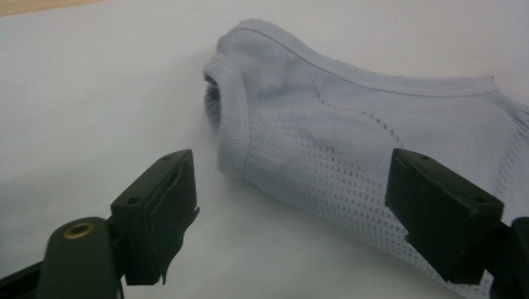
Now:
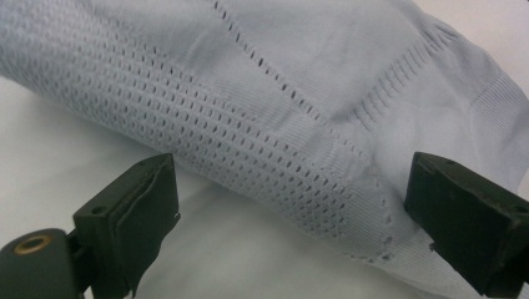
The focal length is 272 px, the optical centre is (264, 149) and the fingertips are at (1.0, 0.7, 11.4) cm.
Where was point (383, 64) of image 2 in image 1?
[499, 157]
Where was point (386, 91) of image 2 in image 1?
[503, 178]
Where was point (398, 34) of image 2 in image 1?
[503, 129]
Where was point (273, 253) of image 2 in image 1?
out of view
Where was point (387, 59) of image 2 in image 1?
[500, 152]
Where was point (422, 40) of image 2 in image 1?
[515, 126]
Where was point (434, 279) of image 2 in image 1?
out of view
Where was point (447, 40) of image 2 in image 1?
out of view
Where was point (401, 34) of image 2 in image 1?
[504, 128]
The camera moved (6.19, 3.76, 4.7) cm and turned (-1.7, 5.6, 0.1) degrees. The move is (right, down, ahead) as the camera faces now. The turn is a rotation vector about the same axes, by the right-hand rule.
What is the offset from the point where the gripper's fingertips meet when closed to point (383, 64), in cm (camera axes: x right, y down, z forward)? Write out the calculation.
Same point in image 1: (499, 157)
Lens distortion: small
With the camera's turn undone = (499, 157) rotated by (1.7, -5.6, -0.1) degrees = (456, 148)
Shift in y = 148 - 64 = 84 px
Pixels from centre = 148 - 149 = -1 px
Depth = (focal length × move down - pixels from centre × move ahead) / shift = (272 × 3.76 - (-1) × 4.7) / 84 = (1022.72 - (-4.7)) / 84 = 1027.42 / 84 = 12.2 cm
Right of the camera = (x - centre x) × depth / focal length = (383 - 264) × 12.2 / 272 = 5.3 cm
Down from the camera = (y - centre y) × depth / focal length = (64 - 149) × 12.2 / 272 = -3.8 cm
From the fingertips = (right, down, depth) - fingertips = (5.3, -3.8, 12.2) - (1.0, 0.7, 11.4) = (4.3, -4.5, 0.8) cm
Would the fingertips close on that exact spot? no
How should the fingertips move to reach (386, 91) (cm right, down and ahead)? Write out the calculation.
Same point in image 1: (503, 178)
Lens distortion: small
With the camera's turn undone = (503, 178) rotated by (1.7, -5.6, -0.1) degrees = (459, 168)
Shift in y = 168 - 91 = 77 px
Pixels from centre = 168 - 149 = 19 px
Depth = (focal length × move down - pixels from centre × move ahead) / shift = (272 × 3.76 - 19 × 4.7) / 77 = (1022.72 - 89.3) / 77 = 933.42 / 77 = 12.1 cm
Right of the camera = (x - centre x) × depth / focal length = (386 - 264) × 12.1 / 272 = 5.4 cm
Down from the camera = (y - centre y) × depth / focal length = (91 - 149) × 12.1 / 272 = -2.6 cm
From the fingertips = (right, down, depth) - fingertips = (5.4, -2.6, 12.1) - (1.0, 0.7, 11.4) = (4.4, -3.3, 0.7) cm
Would the fingertips close on that exact spot? no
